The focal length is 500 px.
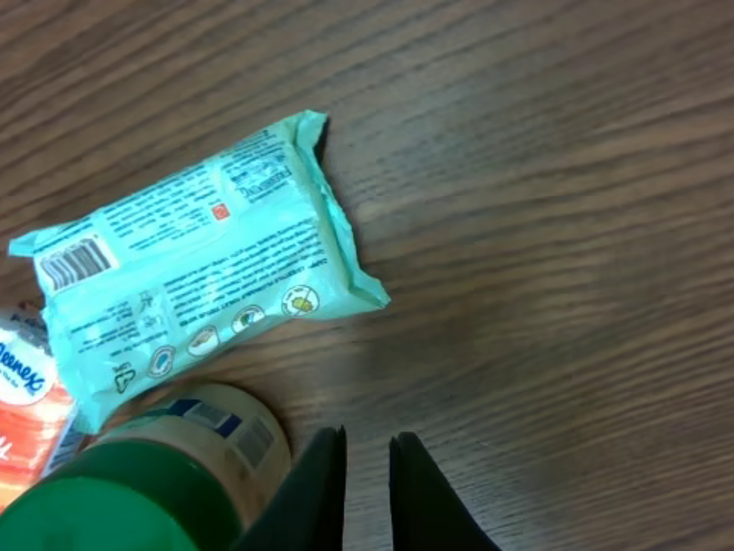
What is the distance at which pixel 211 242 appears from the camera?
178 mm

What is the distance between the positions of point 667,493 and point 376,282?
5.69 inches

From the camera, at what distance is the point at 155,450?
0.459ft

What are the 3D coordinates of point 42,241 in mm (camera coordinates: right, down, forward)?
(-119, -13, 182)

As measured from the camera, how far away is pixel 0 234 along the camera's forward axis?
211mm

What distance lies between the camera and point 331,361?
0.203 m

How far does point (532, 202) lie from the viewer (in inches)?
7.54

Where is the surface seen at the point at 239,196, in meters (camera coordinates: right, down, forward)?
(-0.045, -0.028, 0.177)

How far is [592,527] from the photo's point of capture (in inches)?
7.86

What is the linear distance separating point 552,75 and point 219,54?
0.131 m

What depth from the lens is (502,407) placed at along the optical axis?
0.199m

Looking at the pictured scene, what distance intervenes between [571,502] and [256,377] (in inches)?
5.46

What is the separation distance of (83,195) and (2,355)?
0.070 meters

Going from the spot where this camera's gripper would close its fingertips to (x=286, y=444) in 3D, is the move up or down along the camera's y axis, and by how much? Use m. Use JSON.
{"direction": "down", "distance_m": 0.033}

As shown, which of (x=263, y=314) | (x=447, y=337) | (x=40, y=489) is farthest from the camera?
(x=447, y=337)

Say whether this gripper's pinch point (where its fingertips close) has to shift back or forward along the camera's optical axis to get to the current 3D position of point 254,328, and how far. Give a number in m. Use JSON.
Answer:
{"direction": "forward", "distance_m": 0.084}

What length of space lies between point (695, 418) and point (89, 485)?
0.210 m

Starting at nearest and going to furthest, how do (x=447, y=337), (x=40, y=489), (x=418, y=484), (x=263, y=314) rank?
(x=418, y=484), (x=40, y=489), (x=263, y=314), (x=447, y=337)

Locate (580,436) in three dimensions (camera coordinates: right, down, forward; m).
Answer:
(0.086, 0.065, 0.197)

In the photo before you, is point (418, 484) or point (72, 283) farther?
point (72, 283)

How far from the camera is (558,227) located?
191 millimetres

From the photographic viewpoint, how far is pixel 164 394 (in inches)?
8.29

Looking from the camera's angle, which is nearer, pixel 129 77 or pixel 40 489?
pixel 40 489

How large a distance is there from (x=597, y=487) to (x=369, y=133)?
0.169 m

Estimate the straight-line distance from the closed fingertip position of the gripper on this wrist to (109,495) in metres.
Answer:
0.073

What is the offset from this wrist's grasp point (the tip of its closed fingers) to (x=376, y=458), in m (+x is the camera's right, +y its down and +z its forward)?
(0.003, 0.041, 0.110)

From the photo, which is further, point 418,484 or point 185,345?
point 185,345
